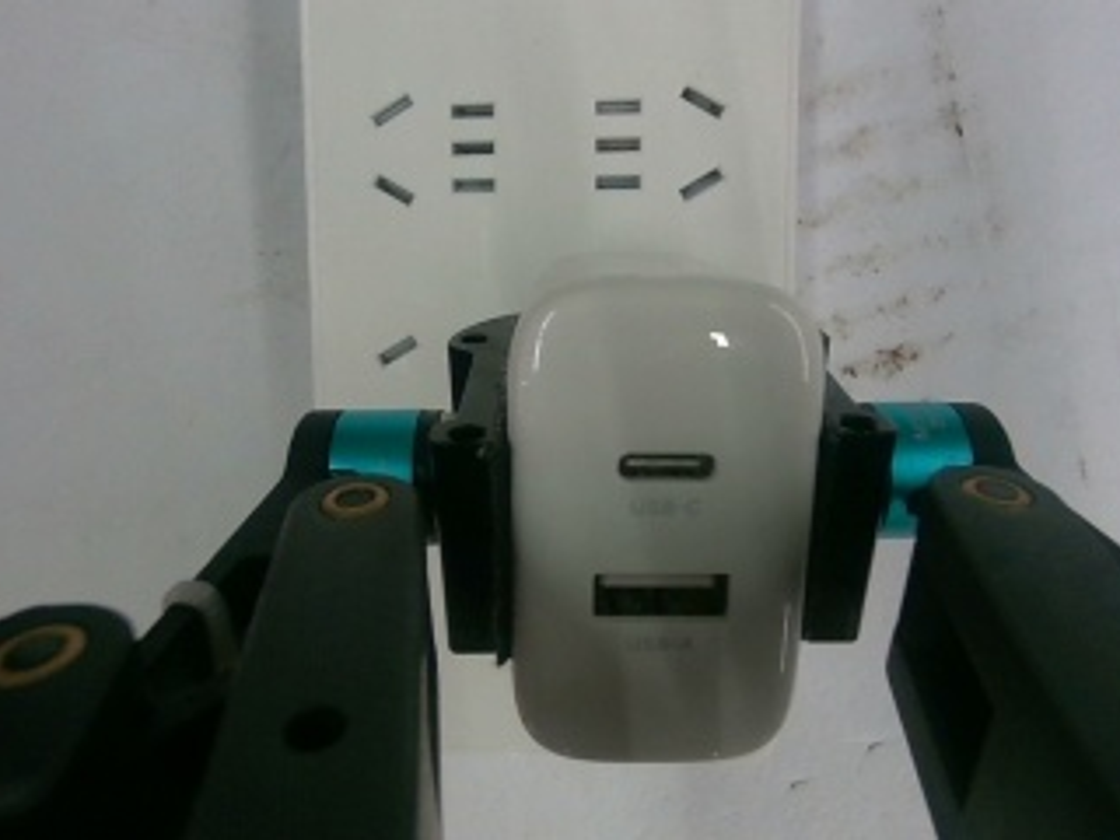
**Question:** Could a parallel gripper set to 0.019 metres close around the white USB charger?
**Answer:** no

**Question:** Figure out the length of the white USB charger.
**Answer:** approx. 0.056 metres

